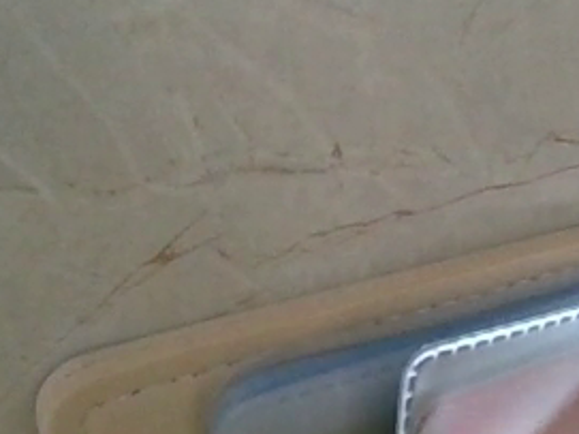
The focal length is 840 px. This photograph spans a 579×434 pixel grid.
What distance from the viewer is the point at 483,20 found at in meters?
0.073

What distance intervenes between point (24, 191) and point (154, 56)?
0.044 ft

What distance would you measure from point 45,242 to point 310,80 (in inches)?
0.95

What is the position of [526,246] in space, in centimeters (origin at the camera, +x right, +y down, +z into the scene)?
(2.5, 0.3, 8.6)

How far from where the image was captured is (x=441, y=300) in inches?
3.28

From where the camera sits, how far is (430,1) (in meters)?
0.070

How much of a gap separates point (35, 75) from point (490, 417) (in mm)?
60

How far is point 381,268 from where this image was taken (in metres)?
0.079

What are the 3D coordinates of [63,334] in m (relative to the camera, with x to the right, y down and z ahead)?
(-0.018, 0.010, 0.068)

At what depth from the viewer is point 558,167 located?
0.275 feet

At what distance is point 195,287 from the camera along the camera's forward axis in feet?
0.234

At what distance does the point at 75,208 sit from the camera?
0.064 m

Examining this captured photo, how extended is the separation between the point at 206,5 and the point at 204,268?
0.021 m

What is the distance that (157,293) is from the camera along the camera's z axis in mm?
70

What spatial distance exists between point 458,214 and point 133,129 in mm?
33

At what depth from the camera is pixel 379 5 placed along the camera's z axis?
6.8 centimetres

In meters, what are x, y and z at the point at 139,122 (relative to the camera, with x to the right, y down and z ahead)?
(-0.011, -0.007, 0.064)
